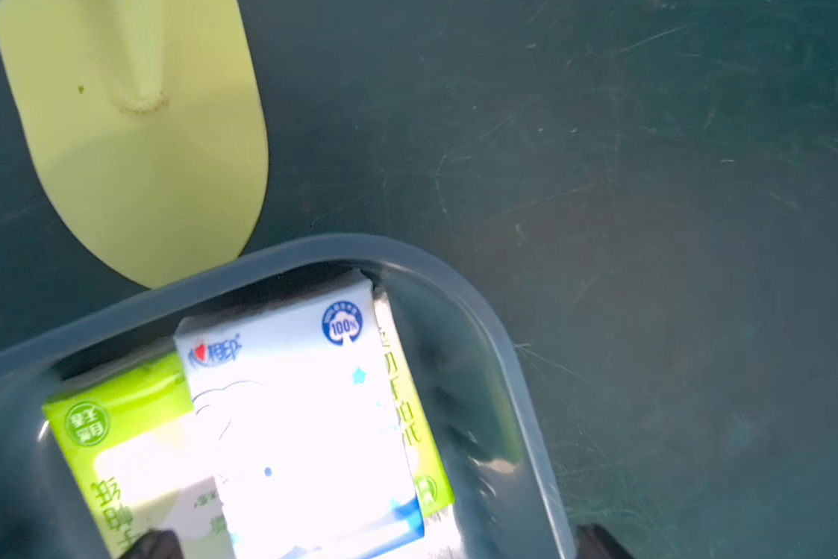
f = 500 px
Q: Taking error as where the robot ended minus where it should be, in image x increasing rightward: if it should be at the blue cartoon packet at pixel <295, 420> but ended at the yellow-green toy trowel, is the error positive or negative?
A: negative
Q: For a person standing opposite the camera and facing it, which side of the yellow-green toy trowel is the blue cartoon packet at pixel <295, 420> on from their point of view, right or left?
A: left
